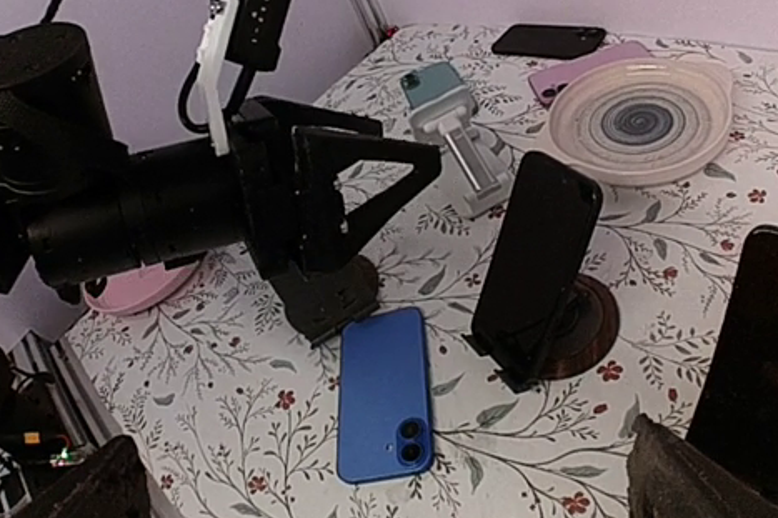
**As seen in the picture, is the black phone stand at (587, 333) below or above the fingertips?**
The black phone stand at (587, 333) appears above the fingertips in the picture.

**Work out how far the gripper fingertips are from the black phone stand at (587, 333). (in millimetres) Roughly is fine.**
Looks like 322 mm.

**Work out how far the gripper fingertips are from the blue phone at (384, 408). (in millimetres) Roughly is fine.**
Looks like 320 mm.

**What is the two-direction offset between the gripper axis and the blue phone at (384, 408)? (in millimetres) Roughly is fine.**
To line the gripper up with the blue phone at (384, 408) in its own frame, it should move 3 mm to the right and 231 mm down.

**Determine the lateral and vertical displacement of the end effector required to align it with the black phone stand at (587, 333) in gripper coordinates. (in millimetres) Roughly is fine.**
The gripper should go 147 mm to the right and 171 mm down.

